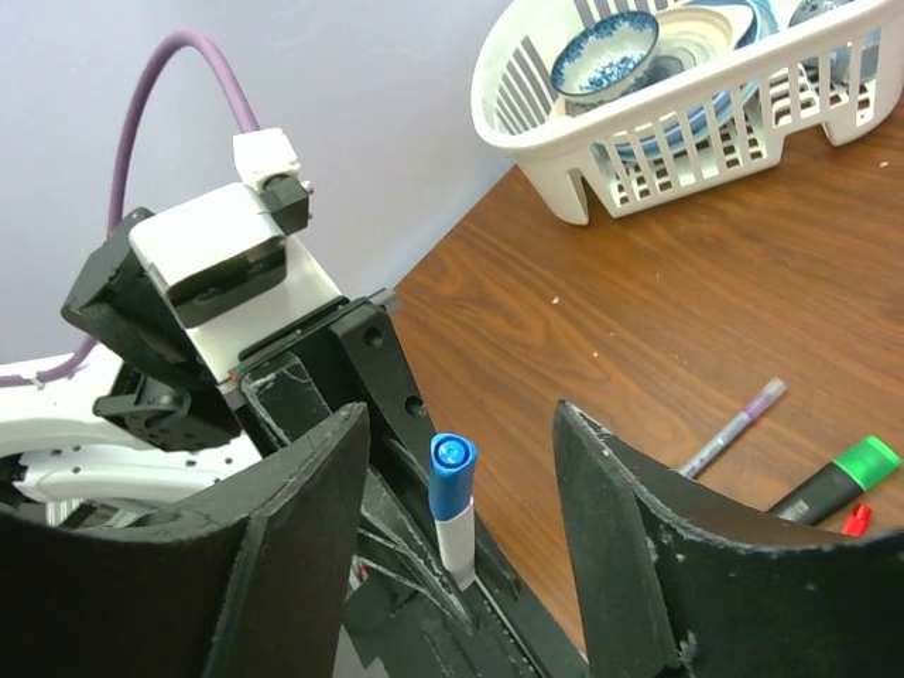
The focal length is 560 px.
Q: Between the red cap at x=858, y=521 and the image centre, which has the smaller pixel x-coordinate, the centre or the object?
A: The centre.
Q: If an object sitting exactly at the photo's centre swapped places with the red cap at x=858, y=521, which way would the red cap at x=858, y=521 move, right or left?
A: Left.
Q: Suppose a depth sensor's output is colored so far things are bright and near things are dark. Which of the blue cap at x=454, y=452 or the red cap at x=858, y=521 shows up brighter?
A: The red cap.
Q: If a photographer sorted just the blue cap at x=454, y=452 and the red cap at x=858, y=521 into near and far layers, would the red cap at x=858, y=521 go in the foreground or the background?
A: The background.
